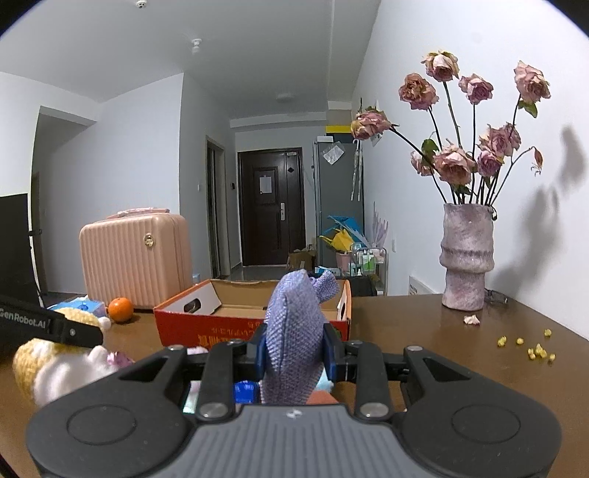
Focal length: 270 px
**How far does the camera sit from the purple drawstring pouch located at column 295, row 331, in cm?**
Roughly 10.6 cm

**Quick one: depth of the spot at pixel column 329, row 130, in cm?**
Roughly 310.0 cm

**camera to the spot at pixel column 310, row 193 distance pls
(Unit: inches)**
Roughly 189.7 in

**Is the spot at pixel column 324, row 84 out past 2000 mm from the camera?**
Yes

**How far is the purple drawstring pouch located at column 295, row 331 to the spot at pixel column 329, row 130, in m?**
Roughly 3.469 m

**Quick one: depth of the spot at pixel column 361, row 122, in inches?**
Roughly 16.6 in

